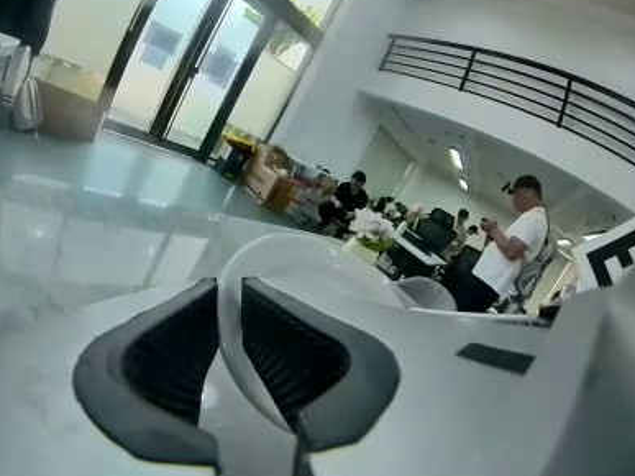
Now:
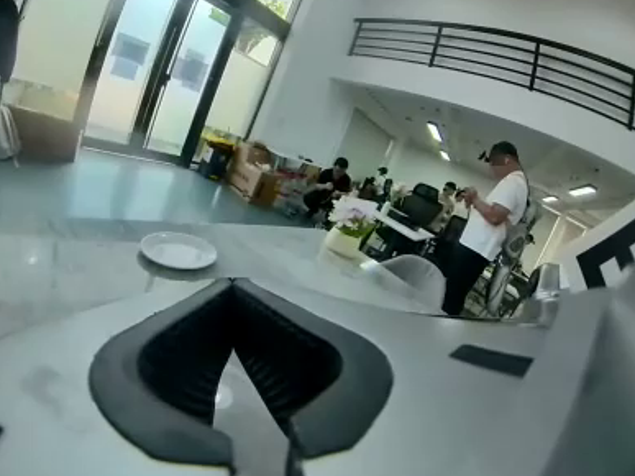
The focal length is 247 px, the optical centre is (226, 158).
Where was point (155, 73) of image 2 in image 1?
[183, 64]
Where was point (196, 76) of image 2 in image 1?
[223, 72]
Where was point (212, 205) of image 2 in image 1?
[224, 203]
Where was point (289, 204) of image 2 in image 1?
[302, 212]
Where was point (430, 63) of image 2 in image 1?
[460, 87]
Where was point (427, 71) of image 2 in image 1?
[456, 95]
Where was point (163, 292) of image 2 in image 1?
[171, 280]
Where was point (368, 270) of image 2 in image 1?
[380, 287]
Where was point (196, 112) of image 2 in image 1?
[219, 108]
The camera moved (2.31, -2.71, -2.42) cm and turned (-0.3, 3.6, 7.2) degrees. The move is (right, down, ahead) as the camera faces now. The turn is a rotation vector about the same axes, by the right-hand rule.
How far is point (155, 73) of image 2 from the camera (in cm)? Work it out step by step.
In image 1: (183, 64)
Lens distortion: small
With the camera's turn undone = (183, 64) rotated by (0.3, -3.6, -7.2) degrees = (155, 68)
Disparity in y = 68 - 73 = -5 px, too small to triangulate
Depth by eye ~ 293.7 cm
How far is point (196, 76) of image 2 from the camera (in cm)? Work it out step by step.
In image 1: (223, 72)
Lens distortion: small
With the camera's turn undone = (223, 72) rotated by (0.3, -3.6, -7.2) degrees = (197, 72)
Disparity in y = 72 - 76 = -4 px, too small to triangulate
Depth by eye ~ 323.0 cm
